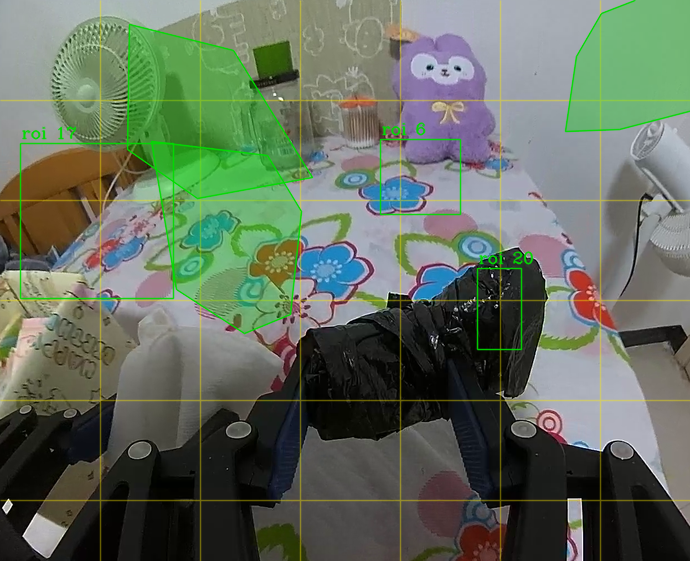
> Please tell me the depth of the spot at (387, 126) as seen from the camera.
approximately 0.549 m
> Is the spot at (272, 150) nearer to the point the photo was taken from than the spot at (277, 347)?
no
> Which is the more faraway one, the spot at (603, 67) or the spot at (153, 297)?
the spot at (603, 67)
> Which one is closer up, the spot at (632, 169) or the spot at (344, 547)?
the spot at (344, 547)
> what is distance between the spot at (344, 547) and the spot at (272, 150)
approximately 0.460 m
